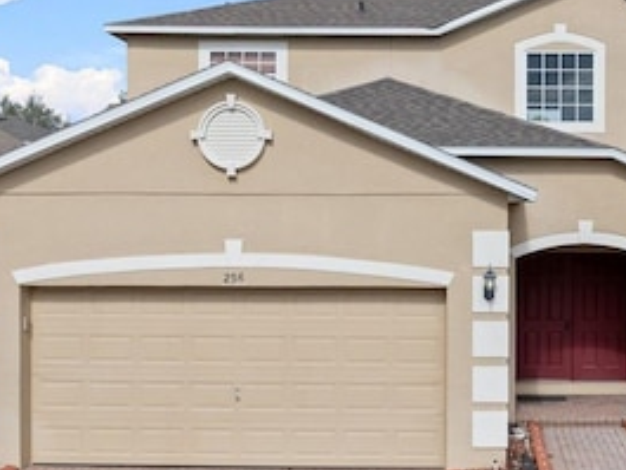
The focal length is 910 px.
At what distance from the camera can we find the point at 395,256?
36.0 feet

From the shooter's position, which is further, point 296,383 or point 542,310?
point 542,310

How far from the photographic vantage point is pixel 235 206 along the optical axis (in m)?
11.3

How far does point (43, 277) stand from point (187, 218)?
73.7 inches

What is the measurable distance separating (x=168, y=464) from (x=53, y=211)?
11.1 ft

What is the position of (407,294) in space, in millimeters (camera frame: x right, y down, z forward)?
(1167, 721, 11054)

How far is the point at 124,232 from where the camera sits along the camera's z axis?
37.8 feet

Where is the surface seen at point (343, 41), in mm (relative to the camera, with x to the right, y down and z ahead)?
(607, -3665, 17203)

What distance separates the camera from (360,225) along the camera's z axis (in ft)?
36.2

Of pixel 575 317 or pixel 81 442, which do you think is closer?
pixel 81 442

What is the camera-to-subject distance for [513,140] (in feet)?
44.8

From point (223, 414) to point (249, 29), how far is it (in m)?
8.48

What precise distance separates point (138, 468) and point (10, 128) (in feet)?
82.2

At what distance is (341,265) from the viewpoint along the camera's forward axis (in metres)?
11.1

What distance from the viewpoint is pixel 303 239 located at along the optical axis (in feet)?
36.6

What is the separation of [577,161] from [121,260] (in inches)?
265

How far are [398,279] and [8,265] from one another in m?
4.72

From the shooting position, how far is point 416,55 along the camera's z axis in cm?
1672

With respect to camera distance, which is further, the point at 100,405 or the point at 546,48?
the point at 546,48

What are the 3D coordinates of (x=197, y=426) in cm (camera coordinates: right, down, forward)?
(-137, 234, 1154)

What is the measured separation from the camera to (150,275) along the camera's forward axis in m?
11.5
